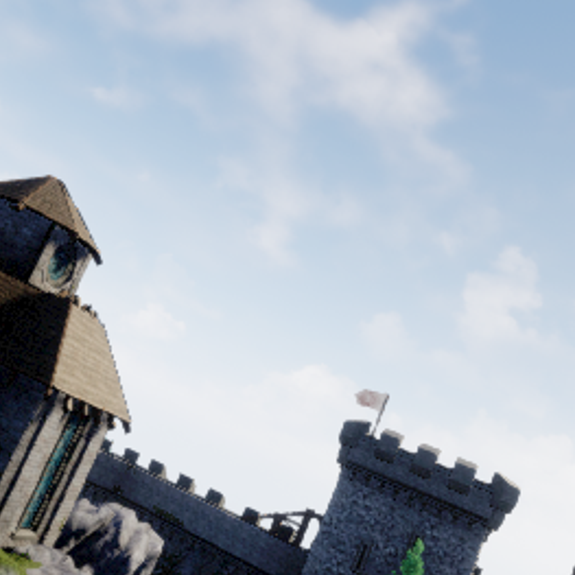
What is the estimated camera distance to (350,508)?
51261 mm

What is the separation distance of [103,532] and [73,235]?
12.7m

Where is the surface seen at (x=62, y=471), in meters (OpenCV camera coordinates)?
(-8.82, 7.13, 25.83)

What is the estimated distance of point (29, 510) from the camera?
977 inches

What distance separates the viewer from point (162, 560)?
5535 cm

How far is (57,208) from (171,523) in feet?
118

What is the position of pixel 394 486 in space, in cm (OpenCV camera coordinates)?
(689, 1399, 5125)

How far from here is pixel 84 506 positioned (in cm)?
2917

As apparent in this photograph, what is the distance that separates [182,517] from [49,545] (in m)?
30.8

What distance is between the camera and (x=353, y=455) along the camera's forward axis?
5199 centimetres

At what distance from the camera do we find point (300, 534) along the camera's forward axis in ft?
181

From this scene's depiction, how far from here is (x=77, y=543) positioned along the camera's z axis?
91.2 feet

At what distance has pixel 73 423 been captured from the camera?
2588cm

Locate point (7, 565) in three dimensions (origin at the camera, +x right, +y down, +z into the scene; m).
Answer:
(-9.03, 8.93, 21.06)

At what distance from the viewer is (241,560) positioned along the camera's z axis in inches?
2128
